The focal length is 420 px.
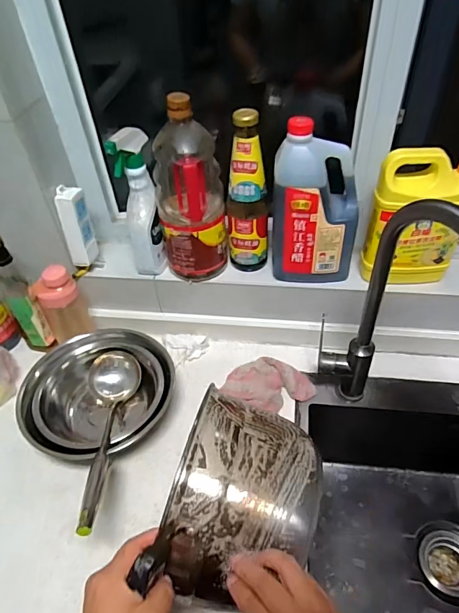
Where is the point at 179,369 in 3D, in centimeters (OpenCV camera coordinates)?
(-9.5, 12.1, 79.9)

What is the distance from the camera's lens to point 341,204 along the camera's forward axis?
0.69 metres

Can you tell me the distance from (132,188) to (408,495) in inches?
30.35

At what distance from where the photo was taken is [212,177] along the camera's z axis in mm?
685

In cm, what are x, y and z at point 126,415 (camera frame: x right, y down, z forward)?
(-18.3, 19.4, 74.7)

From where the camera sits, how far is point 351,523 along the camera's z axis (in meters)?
0.78

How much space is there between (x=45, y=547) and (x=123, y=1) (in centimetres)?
221.5

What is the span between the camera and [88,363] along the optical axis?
74.1cm

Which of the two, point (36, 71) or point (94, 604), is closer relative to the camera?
point (94, 604)

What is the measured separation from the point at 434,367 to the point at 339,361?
0.22m

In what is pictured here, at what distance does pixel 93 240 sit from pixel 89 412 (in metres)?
0.31

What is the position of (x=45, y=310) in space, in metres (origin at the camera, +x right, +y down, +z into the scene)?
(-0.328, 0.009, 0.763)

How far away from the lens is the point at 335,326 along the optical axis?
77.9cm

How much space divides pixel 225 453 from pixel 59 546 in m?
0.33

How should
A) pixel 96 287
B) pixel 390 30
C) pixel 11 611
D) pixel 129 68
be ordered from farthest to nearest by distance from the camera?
pixel 129 68
pixel 96 287
pixel 390 30
pixel 11 611

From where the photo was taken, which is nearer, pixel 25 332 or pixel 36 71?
pixel 36 71

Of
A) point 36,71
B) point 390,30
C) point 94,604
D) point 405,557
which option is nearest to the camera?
point 94,604

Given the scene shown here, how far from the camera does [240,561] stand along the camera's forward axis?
374mm

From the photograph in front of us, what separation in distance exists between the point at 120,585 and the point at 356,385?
0.50 metres

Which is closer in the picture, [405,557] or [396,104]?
[396,104]

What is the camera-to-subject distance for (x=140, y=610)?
32.5cm

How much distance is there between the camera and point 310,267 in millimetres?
727

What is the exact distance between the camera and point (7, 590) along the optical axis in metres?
0.54
